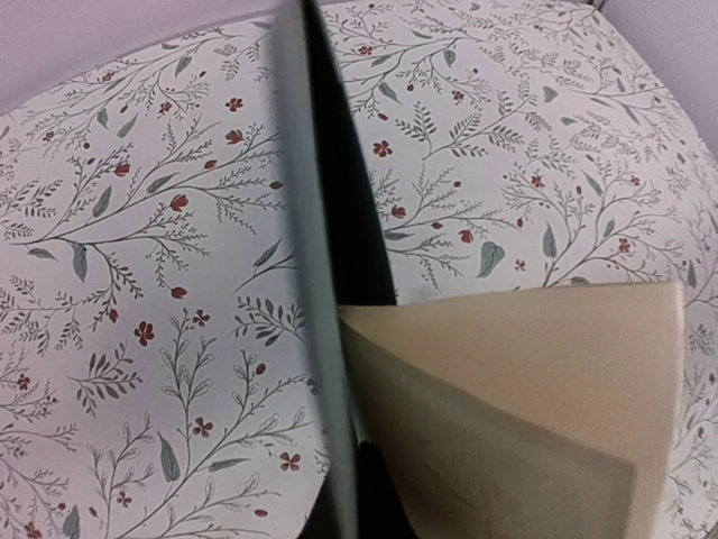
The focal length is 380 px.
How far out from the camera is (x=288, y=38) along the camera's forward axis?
0.355 metres

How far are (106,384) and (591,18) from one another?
0.769m

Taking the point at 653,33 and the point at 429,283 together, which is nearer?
the point at 429,283

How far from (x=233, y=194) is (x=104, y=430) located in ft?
0.672

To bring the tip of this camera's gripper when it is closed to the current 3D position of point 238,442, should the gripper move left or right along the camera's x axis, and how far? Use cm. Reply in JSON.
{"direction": "left", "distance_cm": 7.7}

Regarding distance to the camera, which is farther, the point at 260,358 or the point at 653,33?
the point at 653,33

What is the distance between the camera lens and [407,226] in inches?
11.27

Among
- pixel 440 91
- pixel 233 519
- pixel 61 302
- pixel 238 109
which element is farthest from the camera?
pixel 440 91

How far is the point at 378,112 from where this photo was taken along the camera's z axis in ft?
1.061

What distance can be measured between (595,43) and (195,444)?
0.662 m

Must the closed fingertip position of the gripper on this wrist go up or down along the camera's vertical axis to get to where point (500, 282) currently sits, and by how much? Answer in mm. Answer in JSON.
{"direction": "up", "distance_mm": 39}

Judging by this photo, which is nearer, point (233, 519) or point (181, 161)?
point (233, 519)

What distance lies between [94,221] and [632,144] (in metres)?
0.553

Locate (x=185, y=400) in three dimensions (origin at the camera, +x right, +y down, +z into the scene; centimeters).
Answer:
(-11.5, 9.2, 23.1)

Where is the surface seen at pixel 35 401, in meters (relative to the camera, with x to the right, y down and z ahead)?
(-0.253, 0.108, 0.215)

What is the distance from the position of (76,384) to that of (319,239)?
0.717 ft

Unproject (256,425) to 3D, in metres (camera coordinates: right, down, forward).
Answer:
(-0.065, 0.105, 0.230)

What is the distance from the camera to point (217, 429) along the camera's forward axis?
0.227 meters

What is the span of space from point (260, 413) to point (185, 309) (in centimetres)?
9.0

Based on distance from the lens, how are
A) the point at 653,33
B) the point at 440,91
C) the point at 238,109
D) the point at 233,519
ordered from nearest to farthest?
the point at 233,519
the point at 238,109
the point at 440,91
the point at 653,33

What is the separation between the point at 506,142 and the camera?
0.325 metres

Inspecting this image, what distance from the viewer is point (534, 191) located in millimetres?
308

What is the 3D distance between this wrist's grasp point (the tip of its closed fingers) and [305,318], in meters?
0.168

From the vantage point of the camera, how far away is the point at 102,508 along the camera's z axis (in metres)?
0.196

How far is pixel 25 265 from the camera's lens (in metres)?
0.251

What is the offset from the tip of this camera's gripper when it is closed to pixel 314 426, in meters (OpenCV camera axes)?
(-0.027, 0.053, 0.139)

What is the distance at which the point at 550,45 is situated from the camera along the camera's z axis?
1.294ft
